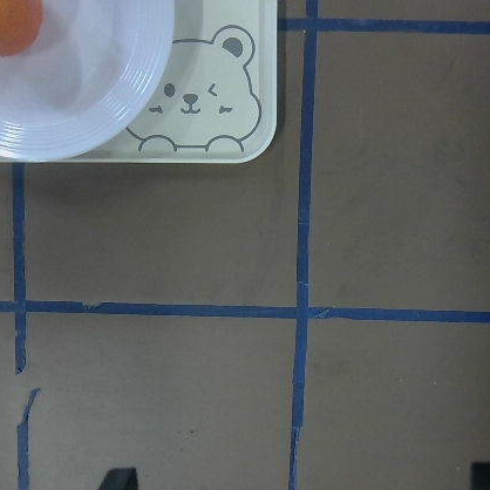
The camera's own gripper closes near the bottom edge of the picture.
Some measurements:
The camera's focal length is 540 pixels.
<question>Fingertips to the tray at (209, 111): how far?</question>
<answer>35.7 centimeters</answer>
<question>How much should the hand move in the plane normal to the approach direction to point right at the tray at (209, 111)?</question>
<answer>5.6 centimeters left, 17.2 centimeters up</answer>
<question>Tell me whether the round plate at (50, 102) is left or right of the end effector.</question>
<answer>Left</answer>
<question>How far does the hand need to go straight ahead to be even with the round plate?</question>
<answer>30.9 centimeters</answer>
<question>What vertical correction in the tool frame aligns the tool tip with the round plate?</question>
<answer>17.9 centimeters up</answer>
